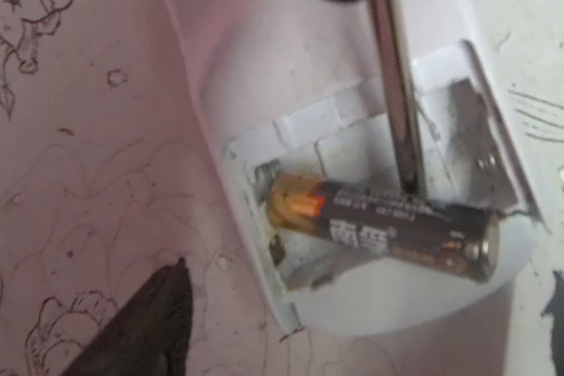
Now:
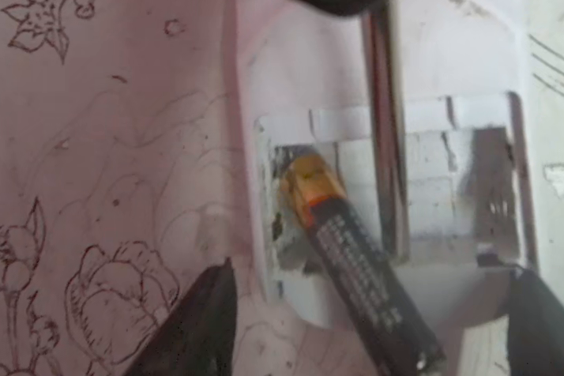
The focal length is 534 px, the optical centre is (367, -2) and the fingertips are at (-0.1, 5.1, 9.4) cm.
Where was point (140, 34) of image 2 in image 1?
[83, 85]
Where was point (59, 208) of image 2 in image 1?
[15, 262]
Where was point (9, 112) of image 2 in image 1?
out of view
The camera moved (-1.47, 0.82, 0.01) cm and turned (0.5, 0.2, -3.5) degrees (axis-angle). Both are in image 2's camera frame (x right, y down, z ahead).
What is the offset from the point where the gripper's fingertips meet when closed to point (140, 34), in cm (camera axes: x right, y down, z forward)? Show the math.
Match in image 1: (83, 85)
Lens distortion: small
Without the rotation = (83, 85) rotated by (-0.5, -0.2, 3.5) degrees = (75, 72)
Disparity in x = 75 − 140 = -65 px
Pixels from centre = 75 − 367 = -292 px
Depth = (focal length × move right − pixels from centre × move ahead) / disparity = (534 × (-1.47) − (-292) × 0.01) / (-65) = (-784.98 − (-2.92)) / (-65) = -782.06 / (-65) = 12.0 cm
Right of the camera = (x − centre x) × depth / focal length = (140 − 367) × 12.0 / 534 = -5.1 cm
Down from the camera = (y − centre y) × depth / focal length = (34 − (-2)) × 12.0 / 534 = 0.8 cm
Offset = (right, down, depth) − fingertips = (-5.1, 0.8, 12.0) − (-0.1, 5.1, 9.4) = (-5.0, -4.3, 2.6) cm
Would the fingertips close on that exact spot? no
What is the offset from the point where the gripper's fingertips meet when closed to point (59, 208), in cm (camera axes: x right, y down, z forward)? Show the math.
Match in image 1: (15, 262)
Lens distortion: small
Without the rotation = (15, 262) rotated by (-0.5, -0.2, 3.5) degrees = (-5, 246)
Disparity in x = -5 − 59 = -64 px
Pixels from centre = -5 − 367 = -372 px
Depth = (focal length × move right − pixels from centre × move ahead) / disparity = (534 × (-1.47) − (-372) × 0.01) / (-64) = (-784.98 − (-3.72)) / (-64) = -781.26 / (-64) = 12.2 cm
Right of the camera ≈ -7.0 cm
Down from the camera ≈ 4.5 cm
Offset = (right, down, depth) − fingertips = (-7.0, 4.5, 12.2) − (-0.1, 5.1, 9.4) = (-6.9, -0.6, 2.8) cm
Would the fingertips close on that exact spot? no
